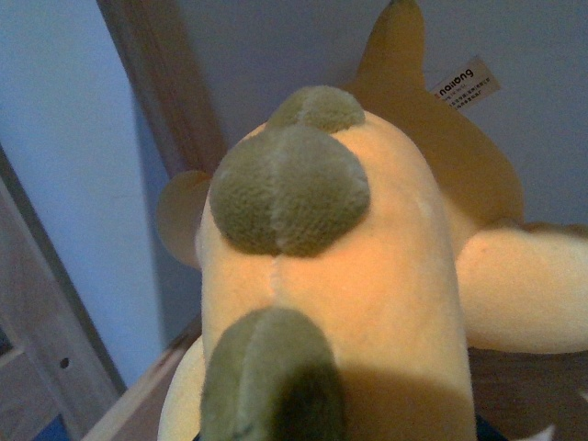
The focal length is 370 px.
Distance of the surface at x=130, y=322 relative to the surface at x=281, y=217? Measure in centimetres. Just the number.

47.0

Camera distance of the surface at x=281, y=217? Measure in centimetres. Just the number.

6.0

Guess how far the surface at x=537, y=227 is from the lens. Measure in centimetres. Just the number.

12.0

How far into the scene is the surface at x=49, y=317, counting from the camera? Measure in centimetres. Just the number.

41.6

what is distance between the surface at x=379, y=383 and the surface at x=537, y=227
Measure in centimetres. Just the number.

9.2

